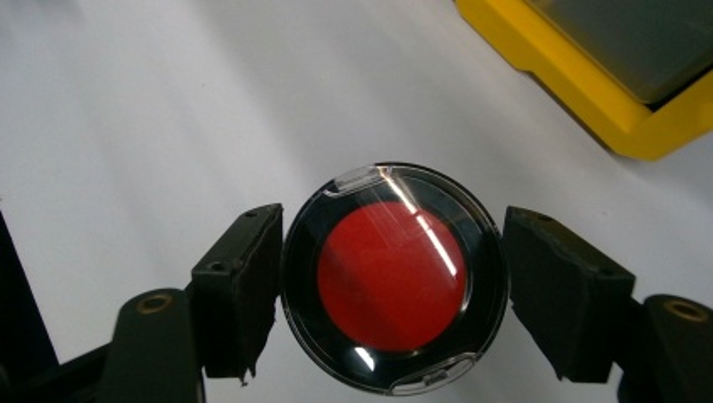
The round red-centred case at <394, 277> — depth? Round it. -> approx. 3in
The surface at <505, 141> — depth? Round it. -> approx. 7in
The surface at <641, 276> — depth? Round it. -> approx. 6in
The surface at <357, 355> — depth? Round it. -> approx. 3in
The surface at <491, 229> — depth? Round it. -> approx. 3in
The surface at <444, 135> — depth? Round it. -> approx. 8in
